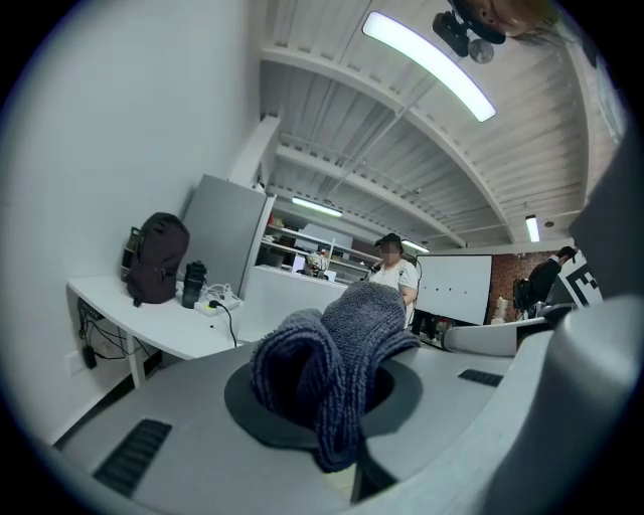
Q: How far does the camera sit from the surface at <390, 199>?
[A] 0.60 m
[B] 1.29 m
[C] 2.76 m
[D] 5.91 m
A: [C] 2.76 m
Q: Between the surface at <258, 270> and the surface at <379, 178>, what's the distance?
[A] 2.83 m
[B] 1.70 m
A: [A] 2.83 m
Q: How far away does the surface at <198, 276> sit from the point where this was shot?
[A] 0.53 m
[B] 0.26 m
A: [A] 0.53 m
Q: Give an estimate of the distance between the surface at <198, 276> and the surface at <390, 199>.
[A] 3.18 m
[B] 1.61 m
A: [A] 3.18 m
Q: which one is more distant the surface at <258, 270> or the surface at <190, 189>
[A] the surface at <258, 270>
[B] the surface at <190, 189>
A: [B] the surface at <190, 189>
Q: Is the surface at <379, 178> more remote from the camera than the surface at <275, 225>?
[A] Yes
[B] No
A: [B] No
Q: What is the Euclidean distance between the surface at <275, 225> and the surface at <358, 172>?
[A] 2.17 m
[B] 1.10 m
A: [A] 2.17 m
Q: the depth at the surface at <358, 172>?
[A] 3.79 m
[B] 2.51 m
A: [B] 2.51 m
